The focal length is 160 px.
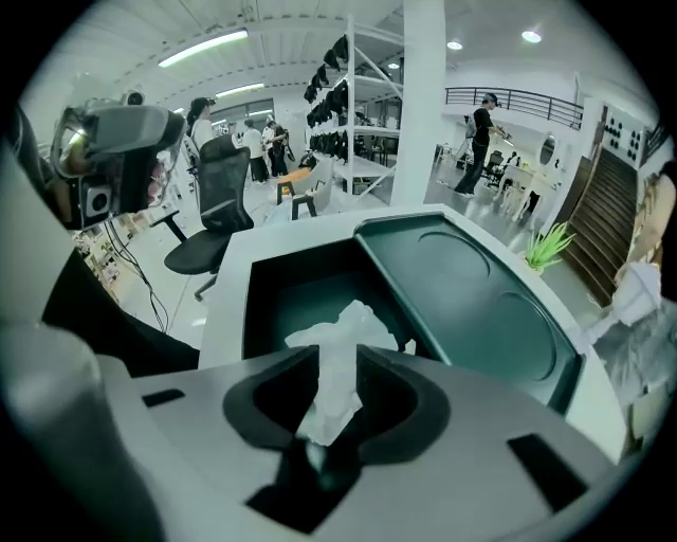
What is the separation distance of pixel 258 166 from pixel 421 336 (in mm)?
4526

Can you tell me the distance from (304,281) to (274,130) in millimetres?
4387

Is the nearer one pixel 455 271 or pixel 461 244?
pixel 455 271

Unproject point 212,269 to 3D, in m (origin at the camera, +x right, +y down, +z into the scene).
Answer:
(-0.699, 0.005, 0.742)

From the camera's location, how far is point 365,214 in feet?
1.214

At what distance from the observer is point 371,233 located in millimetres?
169

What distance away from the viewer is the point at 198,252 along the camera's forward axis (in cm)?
78.9

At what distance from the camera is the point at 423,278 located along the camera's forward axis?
0.125m

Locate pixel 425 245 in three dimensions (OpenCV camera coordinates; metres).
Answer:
(0.092, -0.025, 0.156)

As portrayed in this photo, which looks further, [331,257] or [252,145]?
[252,145]

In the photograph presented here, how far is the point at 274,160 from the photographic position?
3348mm

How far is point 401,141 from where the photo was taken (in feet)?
3.614

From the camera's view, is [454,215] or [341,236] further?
[454,215]

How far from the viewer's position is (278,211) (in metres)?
1.038

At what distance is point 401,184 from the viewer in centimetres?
129.5

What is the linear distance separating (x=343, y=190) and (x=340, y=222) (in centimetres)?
208.6

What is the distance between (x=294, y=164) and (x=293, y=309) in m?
4.595

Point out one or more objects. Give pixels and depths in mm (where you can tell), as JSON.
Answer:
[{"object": "paper", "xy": [345, 328]}, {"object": "box floor", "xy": [280, 302], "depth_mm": 195}]
